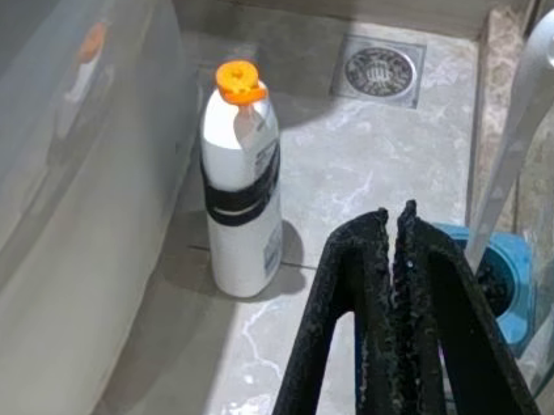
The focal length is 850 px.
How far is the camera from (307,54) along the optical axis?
3.072 ft

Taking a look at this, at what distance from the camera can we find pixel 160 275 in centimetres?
78.7

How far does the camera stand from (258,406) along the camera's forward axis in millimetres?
698

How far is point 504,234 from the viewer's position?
1.818 feet

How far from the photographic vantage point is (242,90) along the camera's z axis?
0.590m

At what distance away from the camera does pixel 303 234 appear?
795 mm

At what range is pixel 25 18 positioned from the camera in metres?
0.393

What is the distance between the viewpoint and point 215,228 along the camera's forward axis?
0.694 m

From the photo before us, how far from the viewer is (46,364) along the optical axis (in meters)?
0.593

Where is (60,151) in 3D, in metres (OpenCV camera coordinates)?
(-0.106, -0.027, 0.427)
